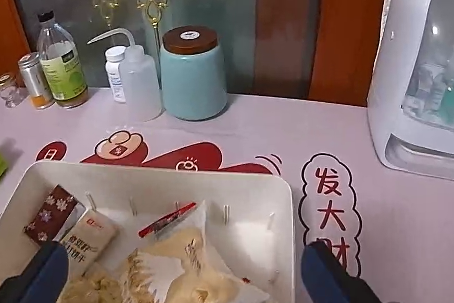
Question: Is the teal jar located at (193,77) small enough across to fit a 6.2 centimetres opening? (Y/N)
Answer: N

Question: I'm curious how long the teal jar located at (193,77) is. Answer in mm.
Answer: 156 millimetres

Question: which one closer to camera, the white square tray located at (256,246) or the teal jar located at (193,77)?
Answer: the white square tray

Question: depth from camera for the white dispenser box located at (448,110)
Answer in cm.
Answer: 32.4 centimetres

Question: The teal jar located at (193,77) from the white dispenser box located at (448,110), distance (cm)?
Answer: 38.4 centimetres

